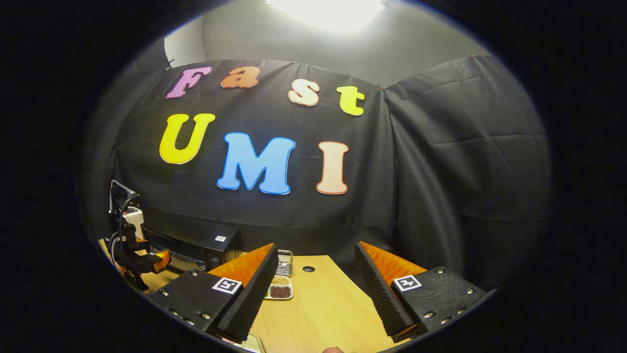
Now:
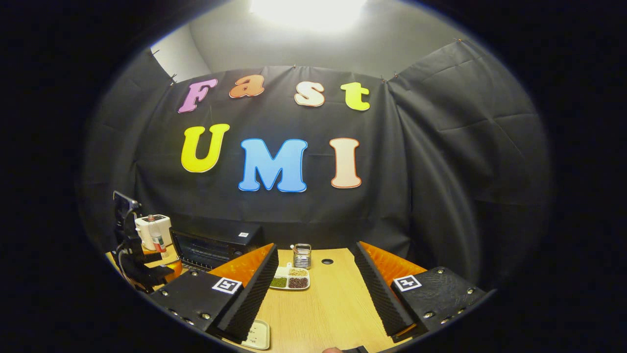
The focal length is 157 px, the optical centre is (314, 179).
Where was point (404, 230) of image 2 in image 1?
[388, 240]
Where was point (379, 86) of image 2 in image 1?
[375, 93]
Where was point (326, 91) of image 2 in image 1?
[322, 91]
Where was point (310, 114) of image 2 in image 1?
[302, 113]
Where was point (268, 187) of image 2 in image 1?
[249, 187]
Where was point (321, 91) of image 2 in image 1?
[316, 91]
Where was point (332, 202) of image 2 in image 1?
[315, 208]
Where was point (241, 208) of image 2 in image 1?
[218, 207]
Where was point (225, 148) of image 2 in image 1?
[207, 140]
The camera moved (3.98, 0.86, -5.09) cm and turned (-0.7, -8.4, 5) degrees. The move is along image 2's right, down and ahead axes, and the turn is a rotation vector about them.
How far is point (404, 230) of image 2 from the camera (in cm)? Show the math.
In image 1: (388, 240)
Lens distortion: too large to triangulate
Depth ≈ 79.6 cm
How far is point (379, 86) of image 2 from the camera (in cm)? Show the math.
In image 1: (375, 93)
Lens distortion: too large to triangulate
Depth ≈ 100.4 cm
